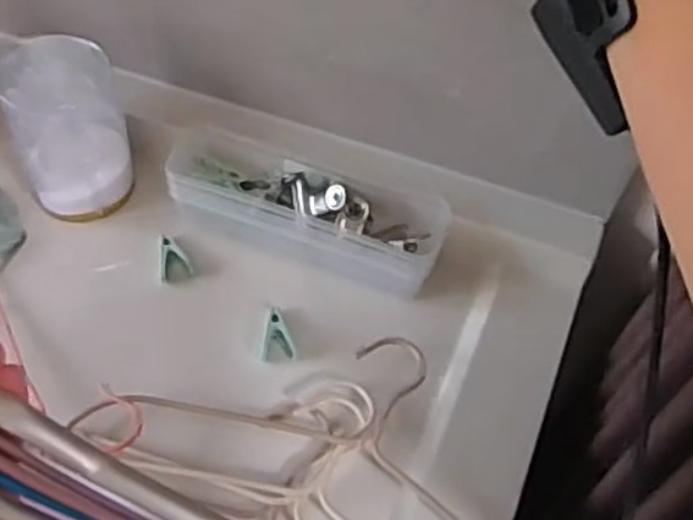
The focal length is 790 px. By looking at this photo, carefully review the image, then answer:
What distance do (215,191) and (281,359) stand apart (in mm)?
170

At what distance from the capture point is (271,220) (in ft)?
2.391

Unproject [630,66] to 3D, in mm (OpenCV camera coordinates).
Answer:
(100, -67, 300)

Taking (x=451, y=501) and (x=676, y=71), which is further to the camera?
(x=451, y=501)

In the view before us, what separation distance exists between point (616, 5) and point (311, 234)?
45.3 centimetres

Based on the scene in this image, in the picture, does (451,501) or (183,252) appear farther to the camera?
(183,252)

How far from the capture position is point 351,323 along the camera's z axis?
72.7 centimetres

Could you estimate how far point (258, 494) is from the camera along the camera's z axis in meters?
0.596

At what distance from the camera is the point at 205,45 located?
75.7 cm

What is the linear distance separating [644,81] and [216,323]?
1.720ft

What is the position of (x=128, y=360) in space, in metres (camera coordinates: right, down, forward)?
(-0.228, 0.105, 0.797)

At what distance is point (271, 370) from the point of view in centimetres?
67.2

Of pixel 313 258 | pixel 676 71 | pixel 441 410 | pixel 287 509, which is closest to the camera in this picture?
pixel 676 71

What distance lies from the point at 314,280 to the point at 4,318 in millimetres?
287

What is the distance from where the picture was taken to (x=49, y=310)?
0.766m

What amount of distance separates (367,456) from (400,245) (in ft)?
0.629

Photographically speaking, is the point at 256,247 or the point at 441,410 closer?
the point at 441,410

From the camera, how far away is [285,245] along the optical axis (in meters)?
0.732

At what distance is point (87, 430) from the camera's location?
62.4 centimetres

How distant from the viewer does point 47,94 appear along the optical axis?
71.4cm

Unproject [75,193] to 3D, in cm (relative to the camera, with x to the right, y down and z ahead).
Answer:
(-26.2, -6.2, 74.4)

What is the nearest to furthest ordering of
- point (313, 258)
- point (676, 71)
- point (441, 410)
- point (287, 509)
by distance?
1. point (676, 71)
2. point (287, 509)
3. point (441, 410)
4. point (313, 258)

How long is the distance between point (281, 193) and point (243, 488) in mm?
272
